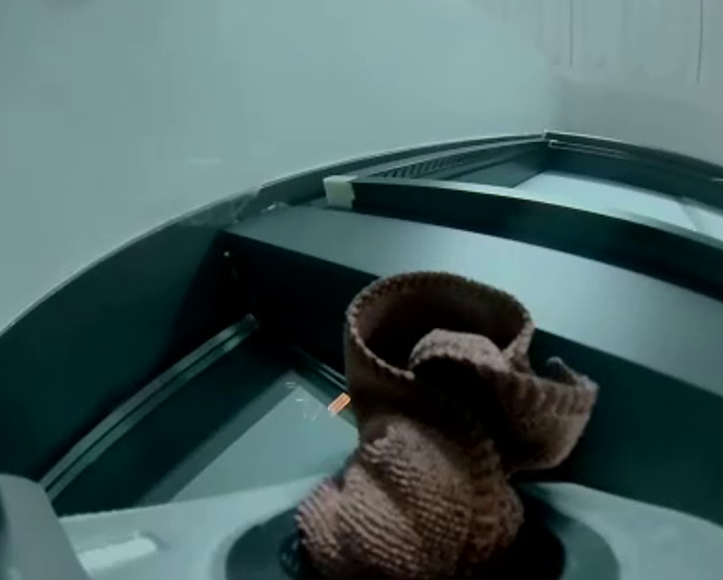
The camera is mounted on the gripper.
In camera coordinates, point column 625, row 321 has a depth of 63 millimetres.
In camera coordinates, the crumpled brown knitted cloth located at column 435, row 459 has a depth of 57 millimetres.
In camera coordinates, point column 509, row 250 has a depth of 115 millimetres.
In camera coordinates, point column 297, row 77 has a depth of 271 millimetres.
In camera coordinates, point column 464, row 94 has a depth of 445 millimetres.
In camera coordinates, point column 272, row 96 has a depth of 262 millimetres.
